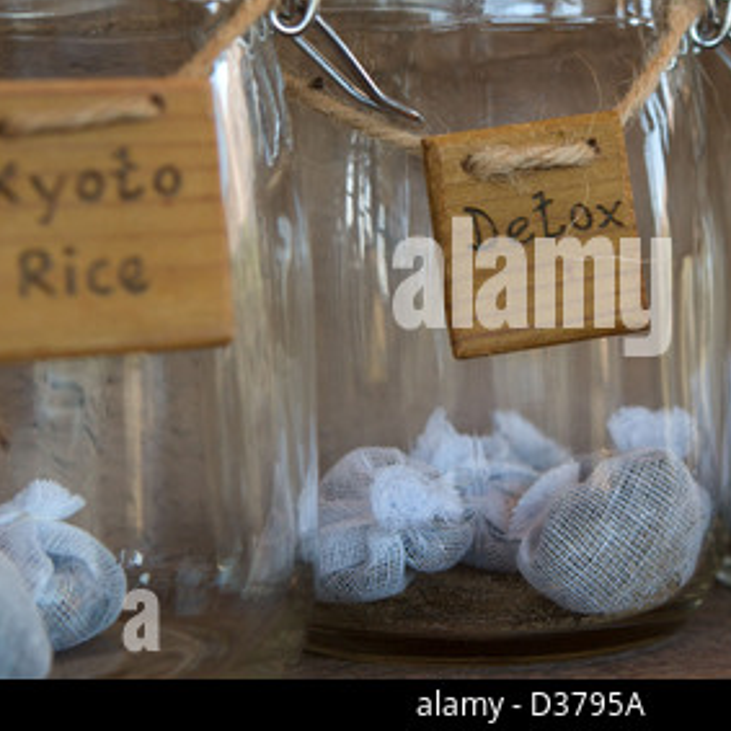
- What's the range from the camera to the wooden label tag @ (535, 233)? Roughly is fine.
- 63 centimeters
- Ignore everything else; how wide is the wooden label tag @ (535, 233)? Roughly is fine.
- 5 centimeters
